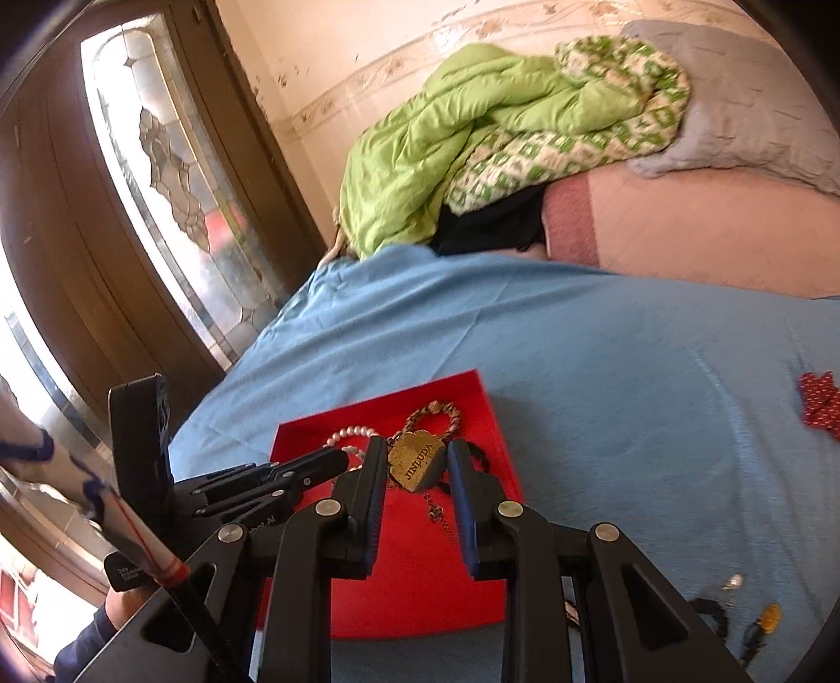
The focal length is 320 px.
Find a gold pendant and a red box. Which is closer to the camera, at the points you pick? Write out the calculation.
Gold pendant: pixel (418, 454), depth ≈ 11.7 cm
Red box: pixel (418, 589), depth ≈ 20.0 cm
Compare the depths: 11.7 < 20.0
Closer to the camera: gold pendant
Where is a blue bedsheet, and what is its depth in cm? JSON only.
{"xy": [646, 404], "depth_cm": 25.2}
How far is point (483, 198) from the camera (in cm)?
54.6
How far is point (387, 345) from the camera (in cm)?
45.8
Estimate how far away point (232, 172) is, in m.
0.81
